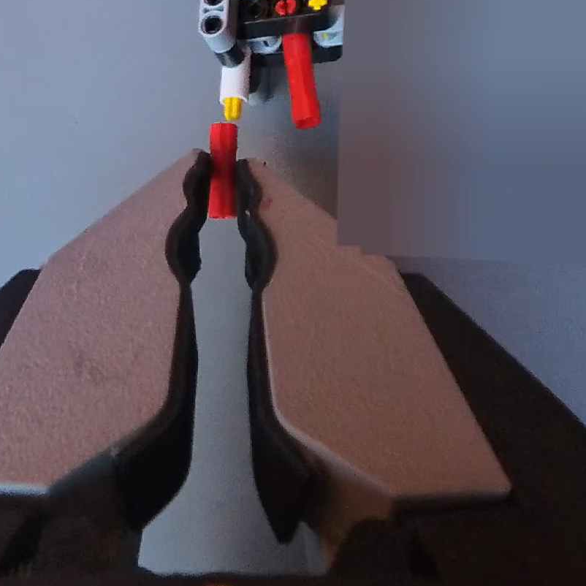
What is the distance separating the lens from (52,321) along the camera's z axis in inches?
3.29

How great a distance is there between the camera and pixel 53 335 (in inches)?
3.20

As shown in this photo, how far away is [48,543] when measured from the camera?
6.0cm

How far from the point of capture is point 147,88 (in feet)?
0.561

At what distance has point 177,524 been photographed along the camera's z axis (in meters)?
0.159

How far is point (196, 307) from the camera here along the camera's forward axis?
0.166m

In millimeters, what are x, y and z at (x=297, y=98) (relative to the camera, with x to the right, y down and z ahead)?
(0, -51, 146)

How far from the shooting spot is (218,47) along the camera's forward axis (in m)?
0.140

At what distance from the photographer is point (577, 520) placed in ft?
0.227

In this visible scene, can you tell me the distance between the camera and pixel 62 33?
17.0cm
